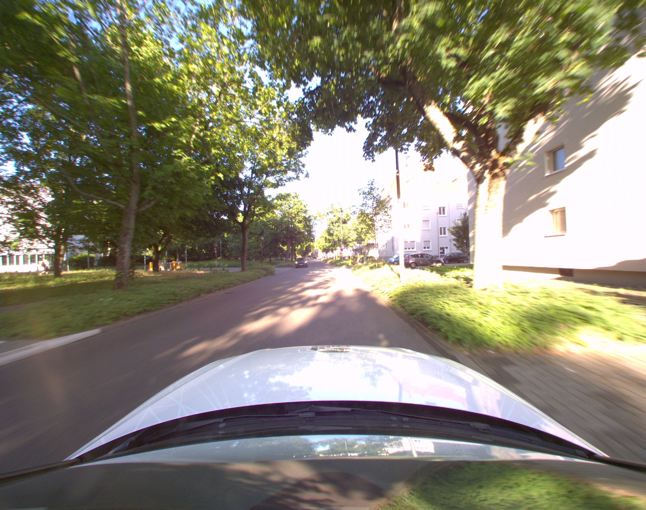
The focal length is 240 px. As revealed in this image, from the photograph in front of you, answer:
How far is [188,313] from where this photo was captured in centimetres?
721

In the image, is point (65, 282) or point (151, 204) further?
point (65, 282)

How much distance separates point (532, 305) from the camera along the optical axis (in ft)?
12.7

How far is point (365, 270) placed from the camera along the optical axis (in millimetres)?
17026

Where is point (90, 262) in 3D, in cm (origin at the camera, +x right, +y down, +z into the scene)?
(-4091, 143, 4165)

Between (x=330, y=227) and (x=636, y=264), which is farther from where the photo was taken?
(x=330, y=227)

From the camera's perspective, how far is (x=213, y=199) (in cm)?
1615

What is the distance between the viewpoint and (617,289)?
23.9ft

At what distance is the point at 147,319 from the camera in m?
6.76

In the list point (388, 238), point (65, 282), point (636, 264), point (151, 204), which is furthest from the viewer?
point (388, 238)

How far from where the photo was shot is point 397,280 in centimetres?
875

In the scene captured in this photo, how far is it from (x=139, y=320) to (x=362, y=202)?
1367cm

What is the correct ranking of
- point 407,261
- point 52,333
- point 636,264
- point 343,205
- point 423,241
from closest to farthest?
point 52,333 < point 636,264 < point 407,261 < point 423,241 < point 343,205

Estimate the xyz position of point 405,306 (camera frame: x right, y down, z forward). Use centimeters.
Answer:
(201, 136, 623)

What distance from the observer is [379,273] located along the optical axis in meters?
12.3

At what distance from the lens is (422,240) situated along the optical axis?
35963mm

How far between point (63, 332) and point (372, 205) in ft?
48.0

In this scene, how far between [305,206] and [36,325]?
3882cm

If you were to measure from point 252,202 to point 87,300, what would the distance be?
12283 mm

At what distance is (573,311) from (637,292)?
20.7 ft

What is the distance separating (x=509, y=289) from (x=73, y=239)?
2550 cm

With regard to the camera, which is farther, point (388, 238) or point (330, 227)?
point (330, 227)

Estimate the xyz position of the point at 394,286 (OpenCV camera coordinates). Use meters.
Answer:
(2.15, 1.06, 7.74)
